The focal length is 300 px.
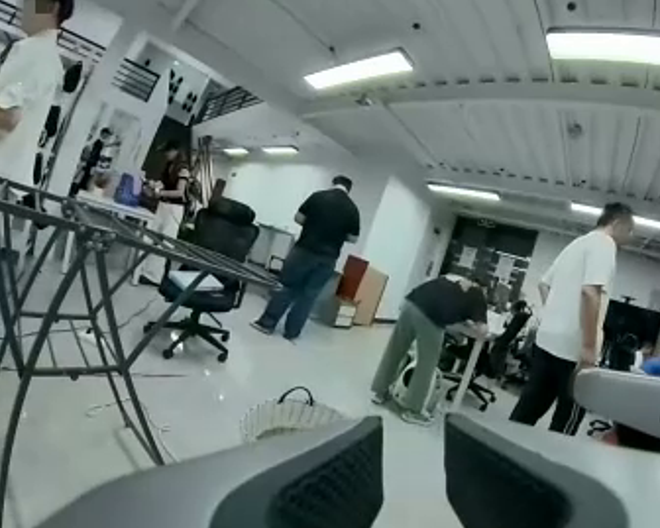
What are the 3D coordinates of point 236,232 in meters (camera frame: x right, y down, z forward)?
(-0.760, -0.253, 2.465)

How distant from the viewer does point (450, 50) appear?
6.565 ft

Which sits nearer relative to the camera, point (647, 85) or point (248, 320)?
point (647, 85)

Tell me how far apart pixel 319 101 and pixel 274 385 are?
358.7 centimetres

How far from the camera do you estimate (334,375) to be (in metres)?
2.47

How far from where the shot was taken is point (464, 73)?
2.20m

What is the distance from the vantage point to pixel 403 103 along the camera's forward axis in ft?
9.21

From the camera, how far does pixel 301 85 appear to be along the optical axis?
369.7cm

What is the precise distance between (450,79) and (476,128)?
841 millimetres

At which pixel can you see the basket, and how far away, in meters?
(285, 409), 1.115 meters

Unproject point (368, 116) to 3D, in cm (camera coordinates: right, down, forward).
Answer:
(45.3, -203.7, 385.6)

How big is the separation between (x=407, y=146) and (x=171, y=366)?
13.501 ft

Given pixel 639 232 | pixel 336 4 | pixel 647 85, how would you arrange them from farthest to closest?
pixel 639 232 > pixel 336 4 > pixel 647 85

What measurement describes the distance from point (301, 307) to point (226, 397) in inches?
54.48

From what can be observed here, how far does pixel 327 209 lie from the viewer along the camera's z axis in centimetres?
286.2

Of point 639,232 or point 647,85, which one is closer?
point 647,85

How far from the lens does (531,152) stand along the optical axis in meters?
2.84

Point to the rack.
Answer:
(52, 218)

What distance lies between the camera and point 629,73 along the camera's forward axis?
1.17 metres
